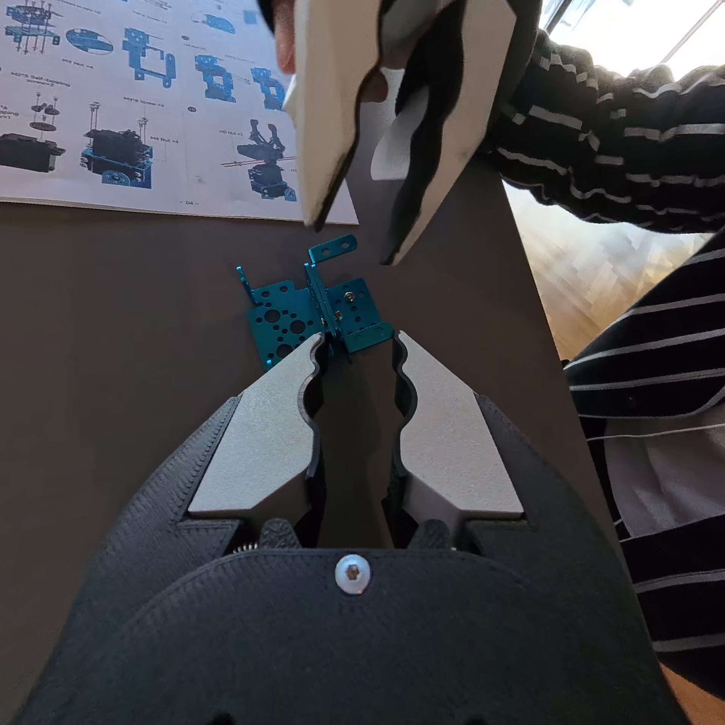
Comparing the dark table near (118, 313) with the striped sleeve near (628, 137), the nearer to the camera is the dark table.
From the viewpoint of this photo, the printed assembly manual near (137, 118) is 0.189 m away.
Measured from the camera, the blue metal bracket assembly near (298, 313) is 0.163 m away.
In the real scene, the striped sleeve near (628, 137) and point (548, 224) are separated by 2.514 m, point to point.
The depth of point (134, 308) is 0.145 m.
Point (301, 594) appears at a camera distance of 0.048 m.
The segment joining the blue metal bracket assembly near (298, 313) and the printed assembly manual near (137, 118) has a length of 0.165 m.
